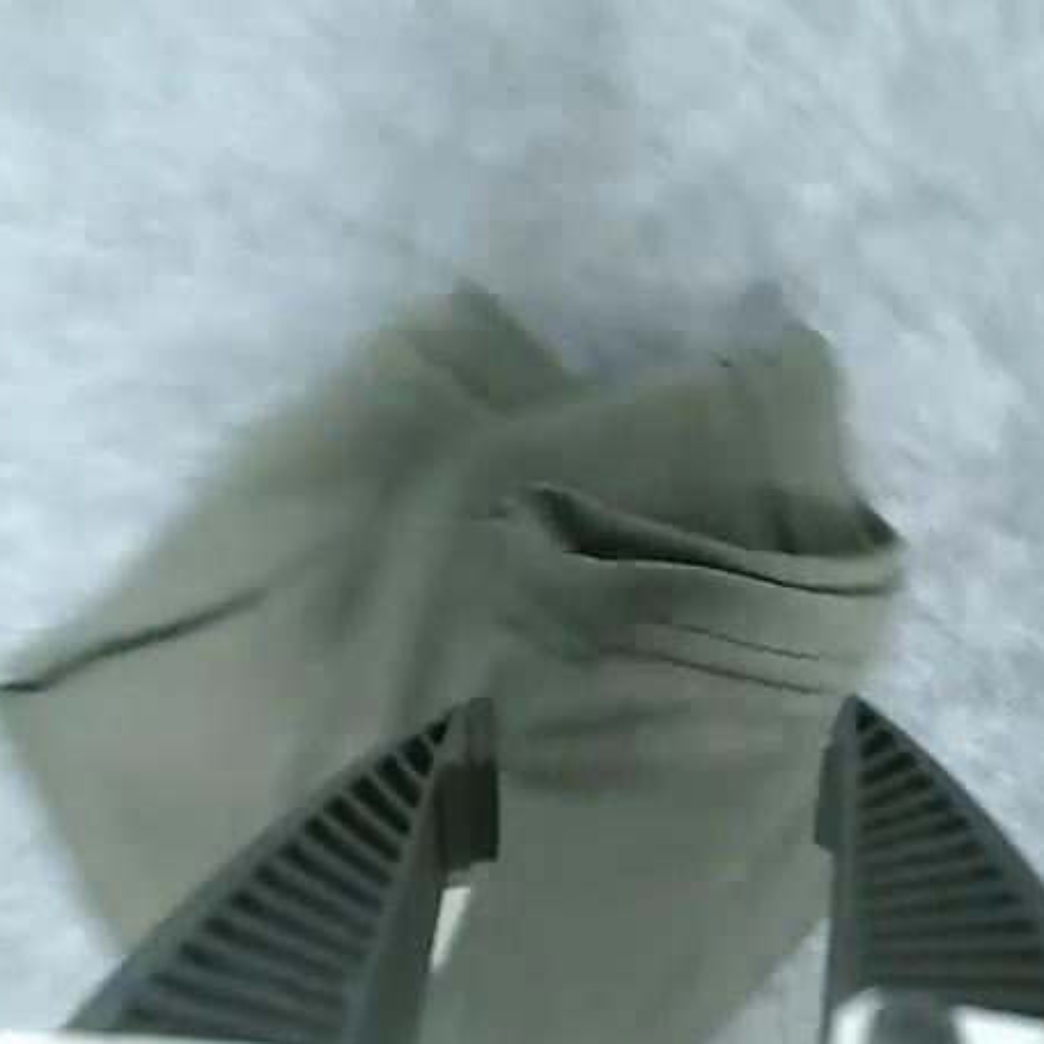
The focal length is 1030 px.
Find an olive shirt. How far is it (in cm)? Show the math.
Location: (650, 563)
Edge pixels: (267, 425), (778, 962)
Apparent size = sqrt((778 - 267)^2 + (962 - 425)^2) = 741 px
Real size: about 15.4 cm
Depth = focal length * real size / apparent size = 1030 * 15.4 / 741 = 21.4 cm
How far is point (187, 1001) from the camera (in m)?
0.082
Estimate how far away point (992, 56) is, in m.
0.218
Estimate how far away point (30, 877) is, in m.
0.229
